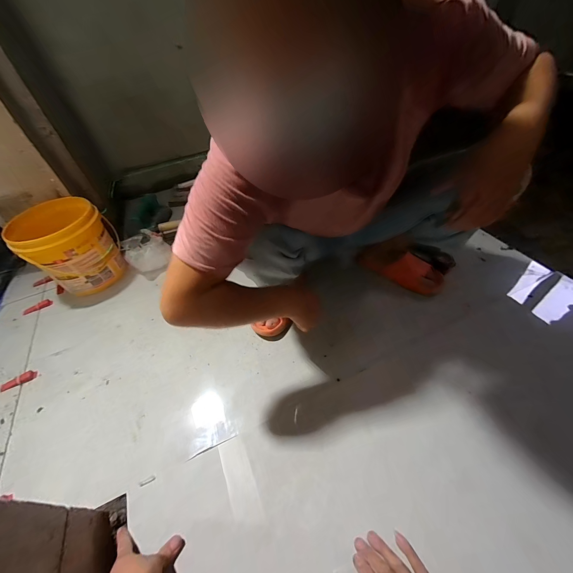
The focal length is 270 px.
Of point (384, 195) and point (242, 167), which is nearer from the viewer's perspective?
point (242, 167)

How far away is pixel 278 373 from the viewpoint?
67.0 cm

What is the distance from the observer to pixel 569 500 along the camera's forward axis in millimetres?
473

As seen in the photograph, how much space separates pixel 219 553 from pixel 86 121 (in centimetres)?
141.4

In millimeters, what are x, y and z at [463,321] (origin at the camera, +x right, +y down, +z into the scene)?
(478, 95, 725)

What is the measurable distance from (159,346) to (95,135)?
94.5 cm

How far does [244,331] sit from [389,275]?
0.460 metres

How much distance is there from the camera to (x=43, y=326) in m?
0.828

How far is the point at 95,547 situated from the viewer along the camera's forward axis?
437 mm

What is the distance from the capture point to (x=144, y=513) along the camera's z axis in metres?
0.497

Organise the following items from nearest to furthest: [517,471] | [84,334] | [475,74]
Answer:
[475,74], [517,471], [84,334]

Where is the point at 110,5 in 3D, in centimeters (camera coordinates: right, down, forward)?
(-59.3, -94.7, 90.2)

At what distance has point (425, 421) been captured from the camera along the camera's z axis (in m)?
0.587

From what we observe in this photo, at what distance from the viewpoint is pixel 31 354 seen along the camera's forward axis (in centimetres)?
76.4

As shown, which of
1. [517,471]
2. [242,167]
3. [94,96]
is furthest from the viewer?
[94,96]

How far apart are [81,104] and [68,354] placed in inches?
36.53

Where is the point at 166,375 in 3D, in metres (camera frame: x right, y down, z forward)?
(-0.309, 0.230, 0.689)

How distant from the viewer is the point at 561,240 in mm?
834

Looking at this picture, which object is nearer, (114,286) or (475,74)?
(475,74)

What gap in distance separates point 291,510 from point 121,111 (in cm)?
147.0

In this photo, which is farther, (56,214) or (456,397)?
(56,214)

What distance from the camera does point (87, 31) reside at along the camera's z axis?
0.907m

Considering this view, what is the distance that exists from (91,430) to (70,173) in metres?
0.830
